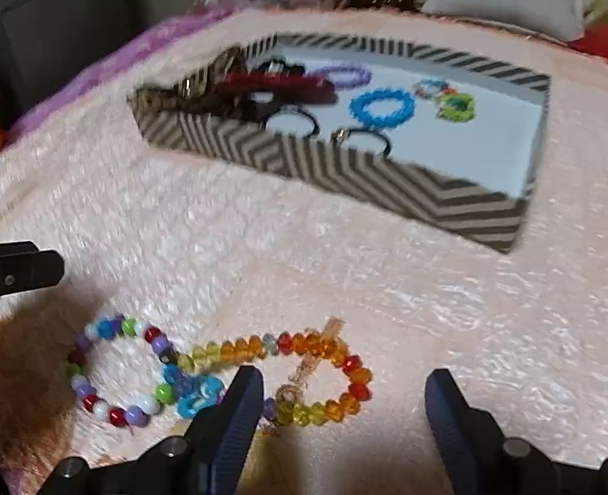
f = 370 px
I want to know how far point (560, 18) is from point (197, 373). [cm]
98.6 cm
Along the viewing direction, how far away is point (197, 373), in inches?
6.0 in
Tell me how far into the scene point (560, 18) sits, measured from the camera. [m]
0.585 m
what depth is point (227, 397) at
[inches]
3.9 in
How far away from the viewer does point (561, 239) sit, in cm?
17.8 cm
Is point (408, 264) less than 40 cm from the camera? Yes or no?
yes
